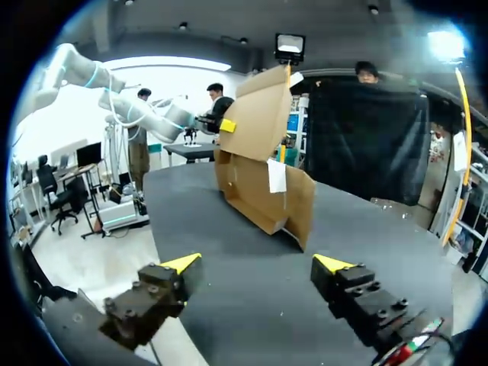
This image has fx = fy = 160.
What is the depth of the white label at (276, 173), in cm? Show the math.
Real size: about 5.1 cm
Endpoints: (276, 161), (276, 192)
Apparent size = 192 - 161 = 31 px
Distance from the camera = focal length * real size / apparent size = 160 * 5.1 / 31 = 26.3 cm
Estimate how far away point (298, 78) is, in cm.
107.6
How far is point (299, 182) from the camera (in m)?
0.248
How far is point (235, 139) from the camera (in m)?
0.329
